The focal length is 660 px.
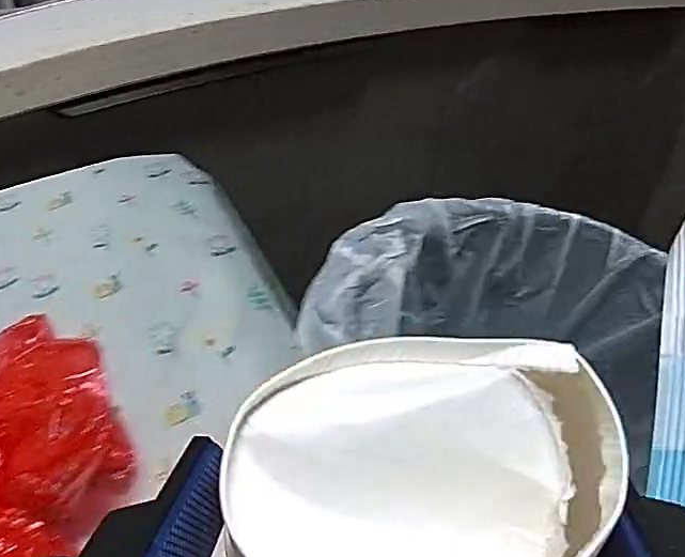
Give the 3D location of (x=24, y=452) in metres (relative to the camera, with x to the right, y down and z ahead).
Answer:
(-0.121, 0.065, 0.221)

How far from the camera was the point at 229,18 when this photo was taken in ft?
1.603

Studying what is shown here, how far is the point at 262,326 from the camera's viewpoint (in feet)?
1.136

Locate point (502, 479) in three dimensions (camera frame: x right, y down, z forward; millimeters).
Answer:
(24, 30, 93)

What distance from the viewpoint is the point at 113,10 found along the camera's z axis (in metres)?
0.493

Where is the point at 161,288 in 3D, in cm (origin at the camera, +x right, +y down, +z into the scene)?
(-10.3, 0.6, 36.4)

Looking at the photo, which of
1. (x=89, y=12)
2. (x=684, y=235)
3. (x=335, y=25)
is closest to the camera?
(x=684, y=235)

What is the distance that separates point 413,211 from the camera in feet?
1.311

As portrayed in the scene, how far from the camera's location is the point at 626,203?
40.95 inches

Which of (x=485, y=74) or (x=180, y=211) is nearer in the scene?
(x=180, y=211)

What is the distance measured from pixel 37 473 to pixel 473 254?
1.022ft

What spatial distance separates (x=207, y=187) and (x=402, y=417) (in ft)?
1.205

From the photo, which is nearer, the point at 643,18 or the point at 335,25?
the point at 335,25

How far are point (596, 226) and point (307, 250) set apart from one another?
0.377 m

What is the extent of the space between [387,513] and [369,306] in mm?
288

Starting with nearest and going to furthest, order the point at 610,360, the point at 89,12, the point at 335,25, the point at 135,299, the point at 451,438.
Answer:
the point at 451,438
the point at 135,299
the point at 610,360
the point at 89,12
the point at 335,25

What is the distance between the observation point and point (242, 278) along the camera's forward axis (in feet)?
1.221

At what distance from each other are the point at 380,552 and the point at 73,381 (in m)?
0.174

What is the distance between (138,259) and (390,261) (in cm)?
15.0

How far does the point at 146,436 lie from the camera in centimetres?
29.4

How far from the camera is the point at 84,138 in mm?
498

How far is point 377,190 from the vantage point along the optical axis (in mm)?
721

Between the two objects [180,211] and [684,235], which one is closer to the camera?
[684,235]
